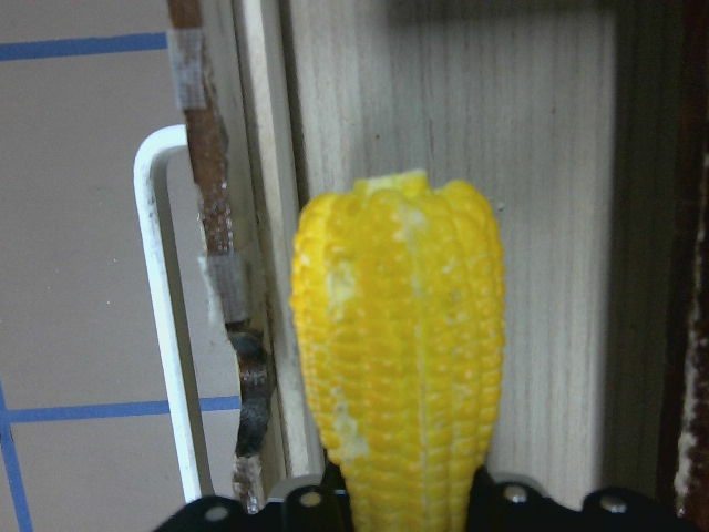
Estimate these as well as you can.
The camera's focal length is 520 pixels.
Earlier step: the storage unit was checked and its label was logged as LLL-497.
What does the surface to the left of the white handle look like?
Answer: It is a plain greyish-brown surface marked with strips of blue tape.
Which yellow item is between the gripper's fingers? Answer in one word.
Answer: Corn
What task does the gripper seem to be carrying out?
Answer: Moving an item into or out of a drawer
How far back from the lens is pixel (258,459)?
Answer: 17.1 centimetres
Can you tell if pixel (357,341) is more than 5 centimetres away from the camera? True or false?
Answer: true
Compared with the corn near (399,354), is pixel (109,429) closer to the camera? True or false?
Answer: false
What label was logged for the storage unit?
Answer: The storage unit's label was logged as LLL-497.
